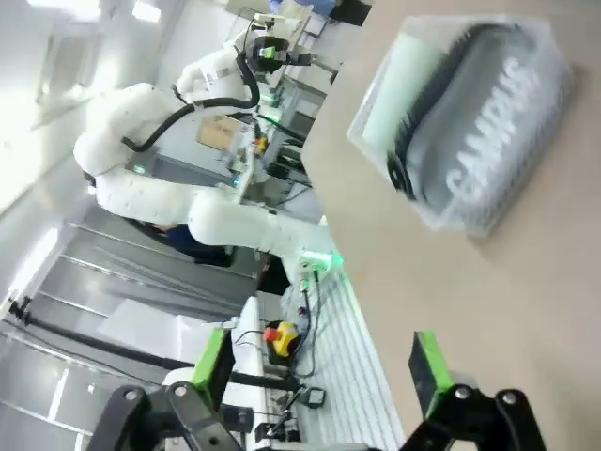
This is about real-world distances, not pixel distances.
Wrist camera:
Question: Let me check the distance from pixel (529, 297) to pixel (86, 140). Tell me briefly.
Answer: approx 88.4 cm

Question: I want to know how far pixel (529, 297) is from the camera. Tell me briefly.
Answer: Looks like 23.1 cm.

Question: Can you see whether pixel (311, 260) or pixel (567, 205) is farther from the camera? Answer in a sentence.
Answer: My answer is pixel (311, 260).

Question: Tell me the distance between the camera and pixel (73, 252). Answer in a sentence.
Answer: It's 290.1 cm away.

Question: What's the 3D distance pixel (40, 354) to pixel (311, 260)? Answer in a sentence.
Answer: My estimate is 262.6 cm.

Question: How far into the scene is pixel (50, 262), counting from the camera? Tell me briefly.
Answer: 267.9 cm.

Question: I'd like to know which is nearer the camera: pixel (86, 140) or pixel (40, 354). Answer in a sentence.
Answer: Pixel (86, 140) is nearer the lens.

